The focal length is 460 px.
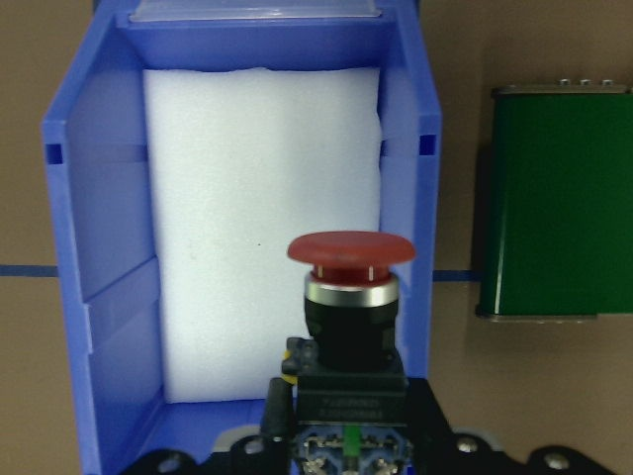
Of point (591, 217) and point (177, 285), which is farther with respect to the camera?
point (177, 285)

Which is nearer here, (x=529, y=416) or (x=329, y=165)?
(x=329, y=165)

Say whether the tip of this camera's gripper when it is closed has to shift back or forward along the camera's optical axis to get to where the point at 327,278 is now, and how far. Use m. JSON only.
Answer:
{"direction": "back", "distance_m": 0.023}

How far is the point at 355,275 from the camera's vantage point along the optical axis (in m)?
0.134

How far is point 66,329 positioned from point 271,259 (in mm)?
148

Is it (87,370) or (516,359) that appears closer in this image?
(87,370)

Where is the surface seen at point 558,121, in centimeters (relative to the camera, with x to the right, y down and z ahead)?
(15.8, -7.8, 30.2)

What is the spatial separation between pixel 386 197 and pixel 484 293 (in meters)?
0.100

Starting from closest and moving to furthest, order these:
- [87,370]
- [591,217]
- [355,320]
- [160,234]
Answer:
1. [355,320]
2. [87,370]
3. [591,217]
4. [160,234]

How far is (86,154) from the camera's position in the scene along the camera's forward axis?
25.6 cm

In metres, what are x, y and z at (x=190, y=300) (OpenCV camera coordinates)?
(-0.101, 0.048, 0.359)

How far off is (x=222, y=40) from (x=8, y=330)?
0.308m

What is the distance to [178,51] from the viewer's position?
1.027 feet

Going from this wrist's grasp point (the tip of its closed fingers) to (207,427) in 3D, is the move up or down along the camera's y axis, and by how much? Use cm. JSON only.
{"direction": "down", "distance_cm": 8.4}

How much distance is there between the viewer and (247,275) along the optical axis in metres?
0.355

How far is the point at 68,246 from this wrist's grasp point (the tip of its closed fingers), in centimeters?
17.6

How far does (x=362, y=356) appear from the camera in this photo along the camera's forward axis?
134 millimetres

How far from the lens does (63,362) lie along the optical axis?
0.401 metres

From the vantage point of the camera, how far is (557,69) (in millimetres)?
362

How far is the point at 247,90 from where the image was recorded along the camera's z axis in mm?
332

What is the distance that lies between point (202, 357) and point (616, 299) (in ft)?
1.023

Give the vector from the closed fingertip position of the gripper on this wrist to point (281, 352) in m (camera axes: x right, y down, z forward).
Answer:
(-0.043, 0.033, 0.206)

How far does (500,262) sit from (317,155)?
151 millimetres

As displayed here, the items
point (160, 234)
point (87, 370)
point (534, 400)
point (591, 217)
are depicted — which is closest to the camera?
point (87, 370)

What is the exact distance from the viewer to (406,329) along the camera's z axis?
0.254 m

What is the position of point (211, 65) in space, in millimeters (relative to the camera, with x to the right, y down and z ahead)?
(-77, -124, 327)

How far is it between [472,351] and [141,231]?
0.963 feet
